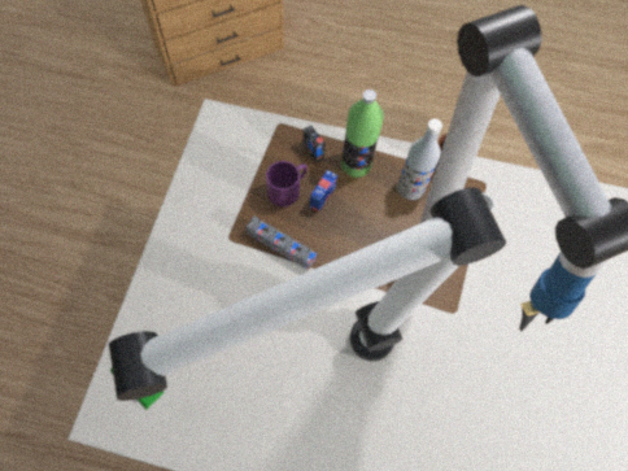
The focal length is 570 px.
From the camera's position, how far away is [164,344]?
0.904m

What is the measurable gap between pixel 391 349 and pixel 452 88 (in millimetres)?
1782

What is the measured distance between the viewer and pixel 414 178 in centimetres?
148.9

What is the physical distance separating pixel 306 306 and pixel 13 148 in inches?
88.39

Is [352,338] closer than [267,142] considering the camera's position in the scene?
Yes

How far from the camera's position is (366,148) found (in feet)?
4.868

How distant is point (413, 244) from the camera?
2.811ft

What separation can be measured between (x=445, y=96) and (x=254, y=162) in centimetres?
147.1

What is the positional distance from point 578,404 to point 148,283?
1.085 meters

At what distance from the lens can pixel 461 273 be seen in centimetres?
150.8

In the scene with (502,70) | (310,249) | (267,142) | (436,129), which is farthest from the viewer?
(267,142)

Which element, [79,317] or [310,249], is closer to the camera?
[310,249]

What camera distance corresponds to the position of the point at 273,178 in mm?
1571

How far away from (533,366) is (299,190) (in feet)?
2.407

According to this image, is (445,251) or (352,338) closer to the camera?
(445,251)

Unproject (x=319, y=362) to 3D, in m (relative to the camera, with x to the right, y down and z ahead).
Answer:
(0.014, 0.309, 1.399)

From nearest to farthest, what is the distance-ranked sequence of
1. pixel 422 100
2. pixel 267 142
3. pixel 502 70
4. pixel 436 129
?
pixel 502 70
pixel 436 129
pixel 267 142
pixel 422 100

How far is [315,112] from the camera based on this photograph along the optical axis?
106.60 inches

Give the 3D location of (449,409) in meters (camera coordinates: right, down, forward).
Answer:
(0.317, 0.407, 1.366)

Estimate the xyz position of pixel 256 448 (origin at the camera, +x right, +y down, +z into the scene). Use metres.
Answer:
(-0.133, 0.487, 1.313)

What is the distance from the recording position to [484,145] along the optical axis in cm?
265.8

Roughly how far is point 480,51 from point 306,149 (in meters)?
0.846

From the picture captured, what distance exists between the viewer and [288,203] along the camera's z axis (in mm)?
1554
